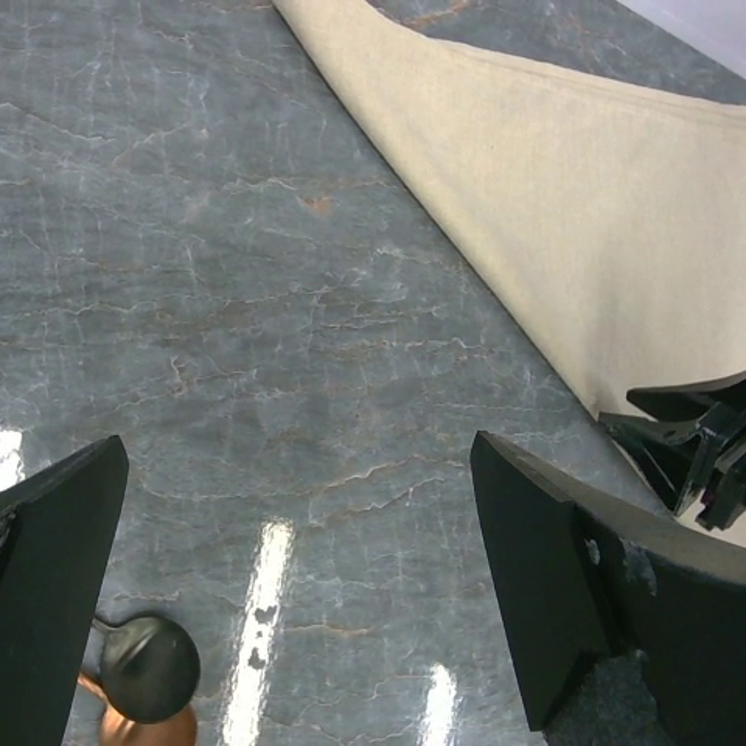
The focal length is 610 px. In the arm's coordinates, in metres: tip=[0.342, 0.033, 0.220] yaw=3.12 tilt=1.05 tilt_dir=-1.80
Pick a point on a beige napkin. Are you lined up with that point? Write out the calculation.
Beige napkin: pixel (611, 205)
Going straight down, the gripper lands at: (176, 455)
Error right in the picture ≈ 0.332 m
Error up in the picture ≈ 0.194 m
Picture right, in the arm's axes = (cos(yaw), sin(yaw)) = (cos(3.12), sin(3.12)) = (-1.000, 0.022)
Picture up, in the arm's axes = (-sin(yaw), cos(yaw)) = (-0.022, -1.000)
Move = error right × picture right + error up × picture up = 0.332 × (-1.000, 0.022) + 0.194 × (-0.022, -1.000) = (-0.336, -0.187) m
Goal = tip + move = (0.342, 0.033) + (-0.336, -0.187) = (0.006, -0.154) m
Length of the move = √((-0.336)² + (-0.187)²) = 0.385 m
Lined up (within 0.02 m)? 0.385 ≥ 0.02, so no
